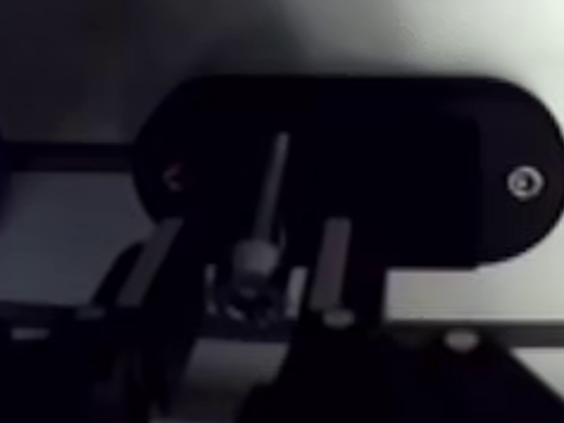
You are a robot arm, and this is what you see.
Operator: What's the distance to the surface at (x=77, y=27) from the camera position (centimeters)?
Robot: Roughly 21.5 cm
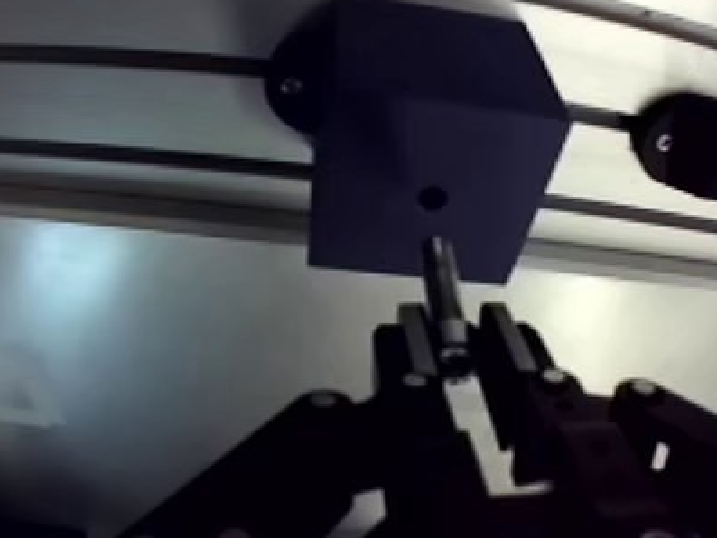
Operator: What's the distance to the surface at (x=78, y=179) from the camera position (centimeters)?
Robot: Roughly 30.4 cm
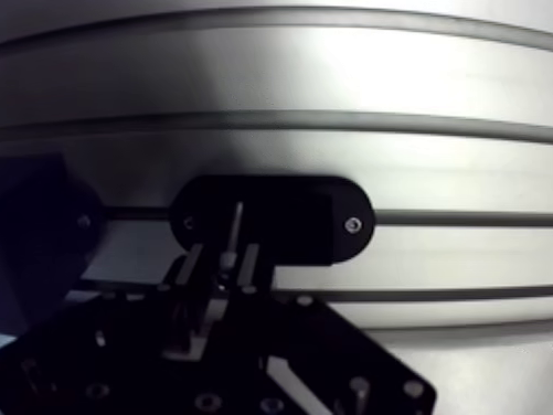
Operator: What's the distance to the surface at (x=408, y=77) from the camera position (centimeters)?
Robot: Roughly 18.4 cm
